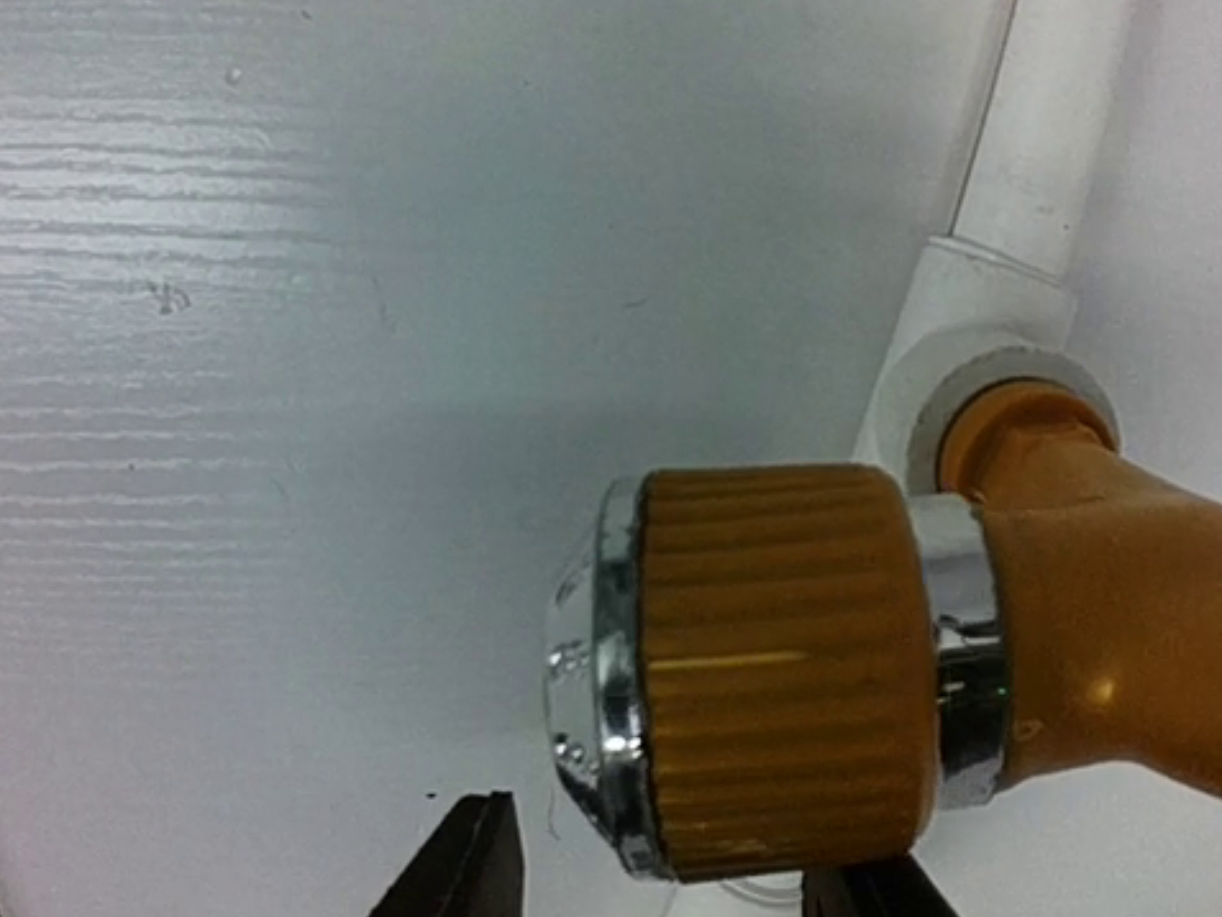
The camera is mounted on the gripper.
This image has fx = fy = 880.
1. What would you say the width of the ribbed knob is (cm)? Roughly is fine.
2 cm
